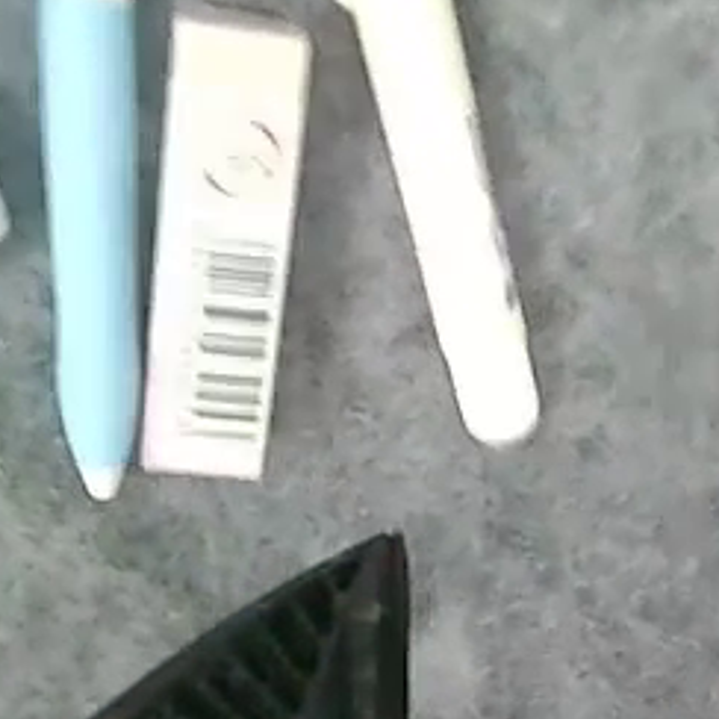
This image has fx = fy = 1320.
- If the image were rotated 90 degrees counterclockwise, would the white pen near (x=405, y=78) be below or above the blue pen near (x=86, y=101)?
- Above
- If the blue pen near (x=86, y=101) were slid straight toward the small barcoded block near (x=225, y=240), would it move right or left across the image?
- Right
- To slide the white pen near (x=405, y=78) until it touches the small barcoded block near (x=225, y=240), which way, right or left, must the white pen near (x=405, y=78) be pushed as seen in the image?
- Left
